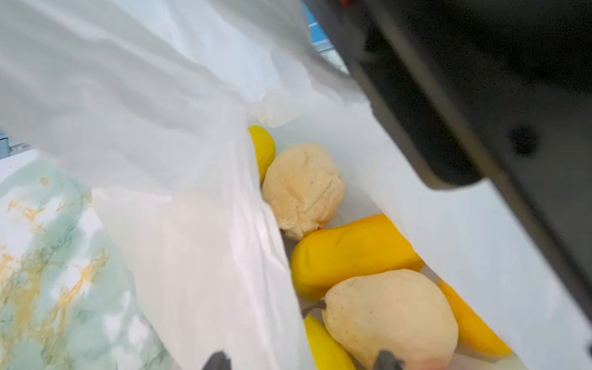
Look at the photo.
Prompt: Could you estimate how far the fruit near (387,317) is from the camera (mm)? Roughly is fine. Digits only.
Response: 235

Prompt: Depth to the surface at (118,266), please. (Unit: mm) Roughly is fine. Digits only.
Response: 309

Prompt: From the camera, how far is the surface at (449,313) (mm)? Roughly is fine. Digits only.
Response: 247

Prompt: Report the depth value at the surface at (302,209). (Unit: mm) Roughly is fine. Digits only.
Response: 278

